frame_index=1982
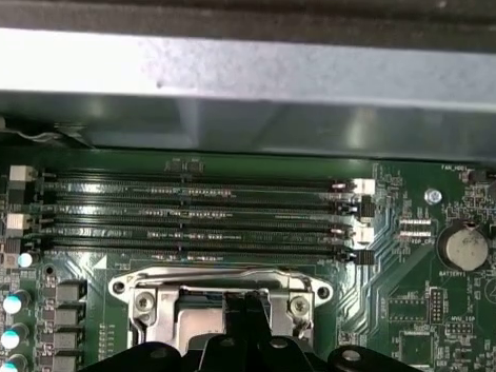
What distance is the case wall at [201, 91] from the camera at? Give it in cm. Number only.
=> 4.7
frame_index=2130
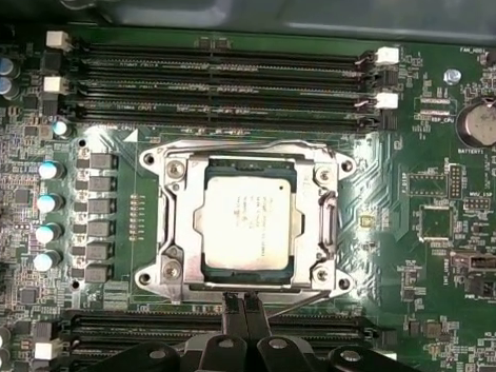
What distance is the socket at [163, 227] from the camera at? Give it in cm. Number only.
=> 19.5
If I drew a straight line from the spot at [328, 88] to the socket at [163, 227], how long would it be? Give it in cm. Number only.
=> 10.3
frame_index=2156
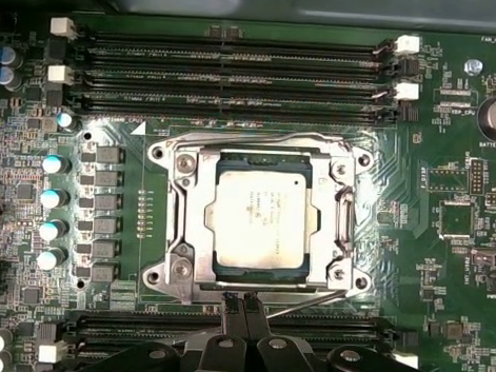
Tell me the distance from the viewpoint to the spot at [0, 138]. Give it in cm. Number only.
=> 18.2
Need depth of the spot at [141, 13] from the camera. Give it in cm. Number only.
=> 19.0
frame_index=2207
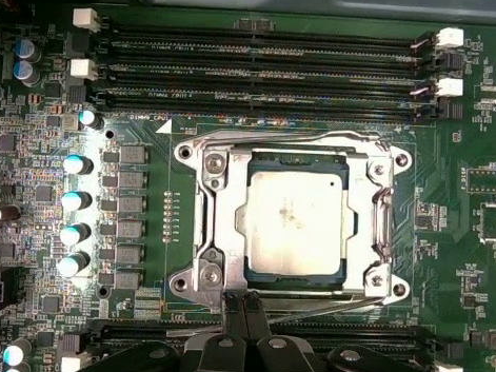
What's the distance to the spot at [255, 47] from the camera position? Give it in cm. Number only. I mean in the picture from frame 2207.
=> 18.1
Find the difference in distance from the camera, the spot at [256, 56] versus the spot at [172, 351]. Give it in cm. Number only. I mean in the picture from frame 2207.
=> 7.5
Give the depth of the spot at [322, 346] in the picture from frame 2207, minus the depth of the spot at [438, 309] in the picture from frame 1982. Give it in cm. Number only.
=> -3.0
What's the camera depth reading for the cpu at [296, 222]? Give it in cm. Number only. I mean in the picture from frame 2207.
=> 17.7
